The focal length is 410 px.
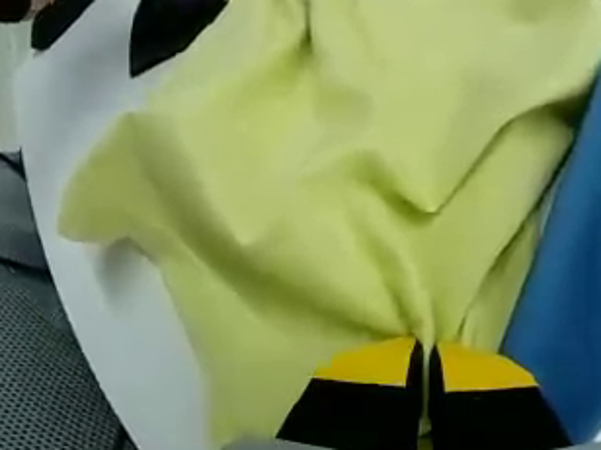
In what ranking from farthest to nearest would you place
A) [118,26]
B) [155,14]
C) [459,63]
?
[118,26] > [155,14] > [459,63]

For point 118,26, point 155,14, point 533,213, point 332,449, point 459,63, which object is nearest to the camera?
point 332,449

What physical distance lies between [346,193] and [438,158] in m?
0.032

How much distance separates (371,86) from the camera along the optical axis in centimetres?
15.2

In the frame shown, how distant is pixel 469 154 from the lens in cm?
12.1

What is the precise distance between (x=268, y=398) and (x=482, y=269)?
0.255 feet

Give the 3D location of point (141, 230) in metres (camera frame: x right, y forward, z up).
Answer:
(-0.066, 0.161, -0.005)

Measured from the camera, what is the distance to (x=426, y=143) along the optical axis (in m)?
0.131

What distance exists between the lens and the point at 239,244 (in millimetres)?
130

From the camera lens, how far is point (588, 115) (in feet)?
0.345

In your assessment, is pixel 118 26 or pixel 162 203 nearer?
pixel 162 203

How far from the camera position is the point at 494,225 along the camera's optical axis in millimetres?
113

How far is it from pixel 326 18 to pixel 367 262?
121mm

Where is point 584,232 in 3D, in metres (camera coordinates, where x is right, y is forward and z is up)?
(0.082, 0.100, -0.005)

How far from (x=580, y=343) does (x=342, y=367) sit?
65 mm

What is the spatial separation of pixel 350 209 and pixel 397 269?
24mm

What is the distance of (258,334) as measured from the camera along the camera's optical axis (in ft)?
0.439

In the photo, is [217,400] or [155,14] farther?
[155,14]

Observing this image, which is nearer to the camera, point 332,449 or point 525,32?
point 332,449

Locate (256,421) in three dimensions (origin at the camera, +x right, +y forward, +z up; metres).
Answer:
(-0.018, 0.122, -0.063)

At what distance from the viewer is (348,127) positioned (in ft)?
0.470

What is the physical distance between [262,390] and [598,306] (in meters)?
0.105

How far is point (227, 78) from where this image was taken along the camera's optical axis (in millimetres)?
159
